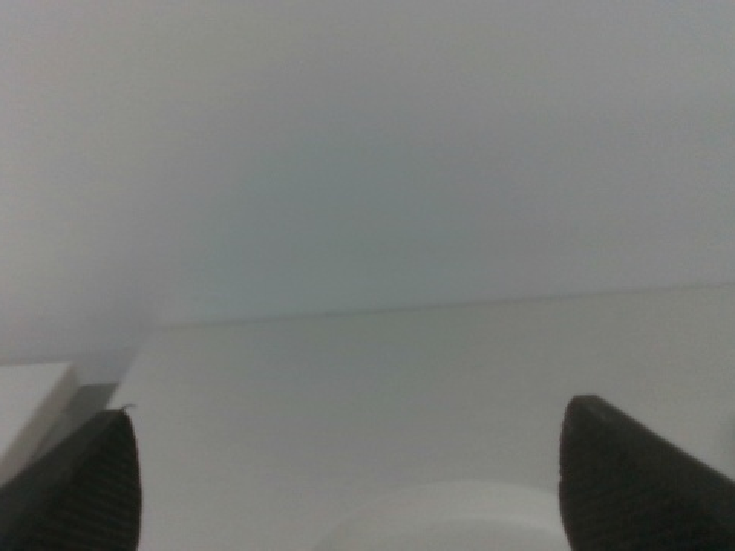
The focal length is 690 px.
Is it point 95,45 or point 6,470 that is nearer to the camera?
point 6,470

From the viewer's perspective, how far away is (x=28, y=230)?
63.0cm

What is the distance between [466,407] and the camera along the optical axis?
507 mm

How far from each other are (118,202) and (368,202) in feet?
0.748

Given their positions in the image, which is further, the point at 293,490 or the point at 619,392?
the point at 619,392

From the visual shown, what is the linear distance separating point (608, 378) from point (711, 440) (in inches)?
3.61

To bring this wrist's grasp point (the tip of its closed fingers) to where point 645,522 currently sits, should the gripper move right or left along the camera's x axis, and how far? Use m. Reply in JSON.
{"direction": "right", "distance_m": 0.039}

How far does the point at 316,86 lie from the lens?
0.591 m

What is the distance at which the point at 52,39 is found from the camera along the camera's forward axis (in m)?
0.568

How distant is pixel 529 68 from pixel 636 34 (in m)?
0.088

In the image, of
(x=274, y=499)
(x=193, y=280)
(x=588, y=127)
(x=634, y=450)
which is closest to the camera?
(x=634, y=450)

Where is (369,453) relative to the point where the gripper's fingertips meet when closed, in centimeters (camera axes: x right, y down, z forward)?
(0.4, 8.7, 34.2)

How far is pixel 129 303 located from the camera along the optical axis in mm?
663

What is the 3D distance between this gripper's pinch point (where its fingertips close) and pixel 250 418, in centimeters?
41.1

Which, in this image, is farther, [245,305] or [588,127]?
[245,305]

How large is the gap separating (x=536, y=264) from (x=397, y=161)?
0.164 m

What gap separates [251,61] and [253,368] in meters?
0.260

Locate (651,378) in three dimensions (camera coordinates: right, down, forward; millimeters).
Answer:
(208, 76, 526)

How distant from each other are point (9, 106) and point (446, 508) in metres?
0.490

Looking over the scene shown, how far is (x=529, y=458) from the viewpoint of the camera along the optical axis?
44.6 centimetres

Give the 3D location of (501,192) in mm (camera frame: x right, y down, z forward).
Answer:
(120, -75, 630)

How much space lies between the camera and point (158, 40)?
57.3 centimetres

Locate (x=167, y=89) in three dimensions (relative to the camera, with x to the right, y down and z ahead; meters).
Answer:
(-0.171, -0.160, 0.588)

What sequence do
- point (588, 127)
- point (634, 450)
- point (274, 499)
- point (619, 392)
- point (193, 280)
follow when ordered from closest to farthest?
point (634, 450)
point (274, 499)
point (619, 392)
point (588, 127)
point (193, 280)

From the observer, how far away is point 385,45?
0.580m

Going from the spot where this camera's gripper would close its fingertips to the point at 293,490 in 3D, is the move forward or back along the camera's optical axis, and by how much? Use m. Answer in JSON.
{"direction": "forward", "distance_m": 0.313}

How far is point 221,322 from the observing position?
672 mm
